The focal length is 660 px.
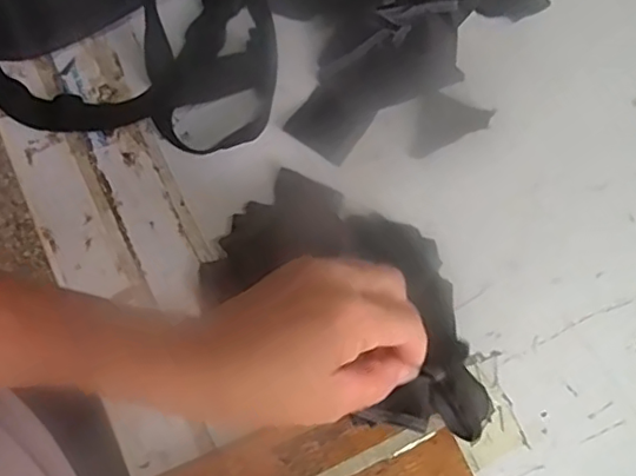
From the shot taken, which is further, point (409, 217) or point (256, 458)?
point (409, 217)

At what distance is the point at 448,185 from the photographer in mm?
458

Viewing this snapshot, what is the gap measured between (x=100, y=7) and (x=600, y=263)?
381 millimetres

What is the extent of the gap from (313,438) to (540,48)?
0.322 metres

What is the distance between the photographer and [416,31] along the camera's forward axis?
0.472 metres

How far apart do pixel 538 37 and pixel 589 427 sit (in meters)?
0.277

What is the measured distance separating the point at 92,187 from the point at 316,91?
6.65 inches

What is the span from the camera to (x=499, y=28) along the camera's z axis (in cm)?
49.7

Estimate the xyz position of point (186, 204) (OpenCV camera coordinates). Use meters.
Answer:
(-0.089, -0.023, 0.444)

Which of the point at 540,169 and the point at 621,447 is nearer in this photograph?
the point at 621,447

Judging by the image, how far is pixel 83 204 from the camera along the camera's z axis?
43.7cm

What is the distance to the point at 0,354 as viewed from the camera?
0.973 ft

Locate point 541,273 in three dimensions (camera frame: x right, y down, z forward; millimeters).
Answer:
(147, 24, 447)

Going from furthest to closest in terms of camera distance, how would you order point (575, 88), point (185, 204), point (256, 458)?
point (575, 88), point (185, 204), point (256, 458)

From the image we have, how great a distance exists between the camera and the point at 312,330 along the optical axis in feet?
0.893

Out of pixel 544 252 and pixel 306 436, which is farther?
pixel 544 252

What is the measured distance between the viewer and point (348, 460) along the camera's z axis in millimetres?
387

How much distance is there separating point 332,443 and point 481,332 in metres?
0.120

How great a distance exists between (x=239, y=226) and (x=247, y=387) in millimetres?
171

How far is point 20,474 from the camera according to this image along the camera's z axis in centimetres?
35.9

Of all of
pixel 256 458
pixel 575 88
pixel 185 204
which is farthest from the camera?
pixel 575 88

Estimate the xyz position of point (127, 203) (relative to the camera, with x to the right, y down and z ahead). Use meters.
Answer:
(-0.128, -0.023, 0.441)

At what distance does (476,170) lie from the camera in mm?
464
